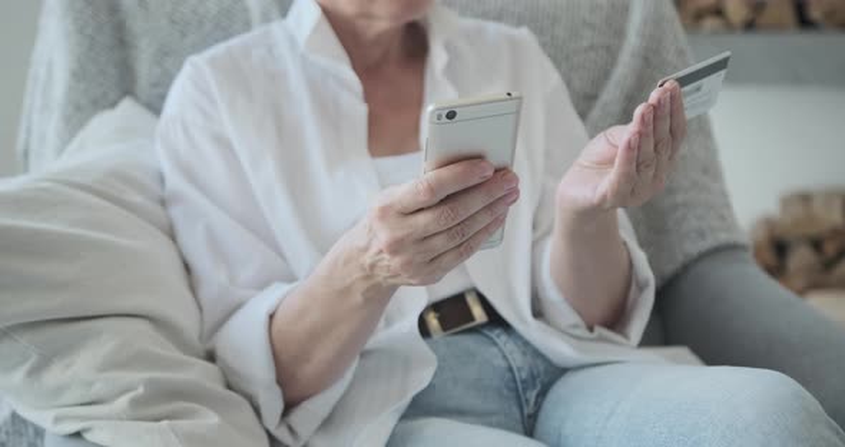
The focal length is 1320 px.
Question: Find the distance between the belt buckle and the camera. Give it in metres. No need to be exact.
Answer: 1.4 metres

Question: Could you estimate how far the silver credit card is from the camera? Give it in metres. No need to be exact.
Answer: 1.2 metres

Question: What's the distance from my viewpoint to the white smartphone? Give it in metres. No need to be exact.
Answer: 1.1 metres

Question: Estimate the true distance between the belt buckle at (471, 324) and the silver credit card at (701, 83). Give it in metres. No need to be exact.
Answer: 0.4 metres

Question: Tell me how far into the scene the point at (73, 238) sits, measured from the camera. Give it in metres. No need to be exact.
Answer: 1.2 metres

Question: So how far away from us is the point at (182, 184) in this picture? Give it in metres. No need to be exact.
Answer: 1.4 metres

